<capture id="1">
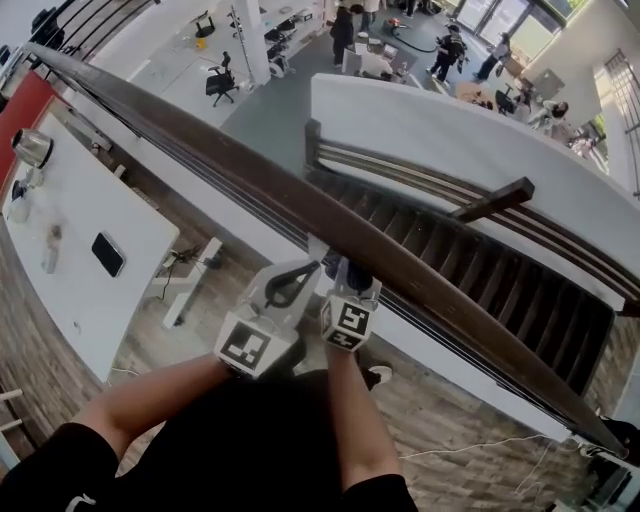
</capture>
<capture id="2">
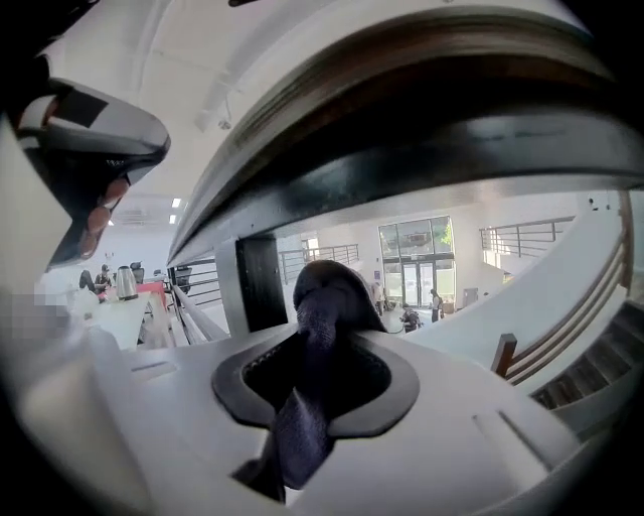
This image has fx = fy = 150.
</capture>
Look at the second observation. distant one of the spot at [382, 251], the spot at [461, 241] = spot at [382, 251]
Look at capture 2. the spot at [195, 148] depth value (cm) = 165
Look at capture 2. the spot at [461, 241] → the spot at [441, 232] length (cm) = 78
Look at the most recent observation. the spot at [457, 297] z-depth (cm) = 424
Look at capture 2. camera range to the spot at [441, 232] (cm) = 453
